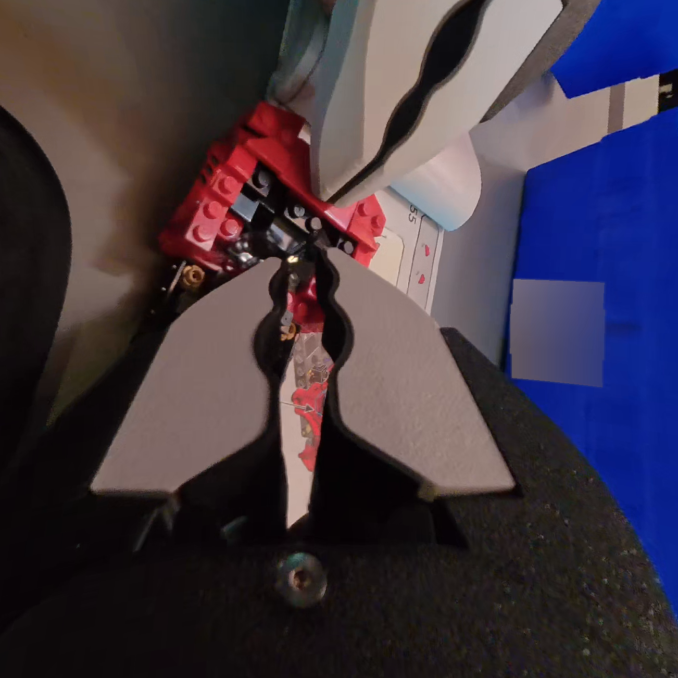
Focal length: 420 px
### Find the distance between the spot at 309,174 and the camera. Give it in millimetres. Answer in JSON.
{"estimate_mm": 133}

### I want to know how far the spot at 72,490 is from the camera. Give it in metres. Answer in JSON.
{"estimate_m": 0.064}

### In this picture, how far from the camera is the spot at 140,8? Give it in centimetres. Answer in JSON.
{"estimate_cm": 12.3}

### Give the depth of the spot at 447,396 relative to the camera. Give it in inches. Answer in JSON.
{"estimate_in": 3.2}

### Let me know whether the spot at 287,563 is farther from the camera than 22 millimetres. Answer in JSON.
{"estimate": true}

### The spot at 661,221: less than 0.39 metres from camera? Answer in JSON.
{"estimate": true}

